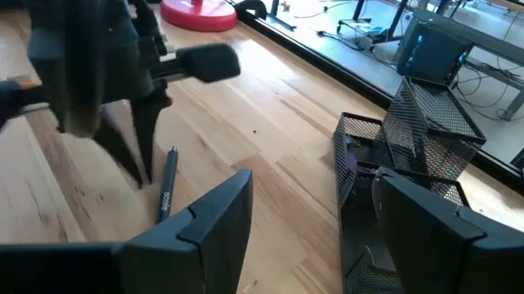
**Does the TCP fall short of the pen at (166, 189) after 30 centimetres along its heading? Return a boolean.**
false

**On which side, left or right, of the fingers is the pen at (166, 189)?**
left

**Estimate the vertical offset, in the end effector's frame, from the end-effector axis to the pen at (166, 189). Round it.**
down 8 centimetres

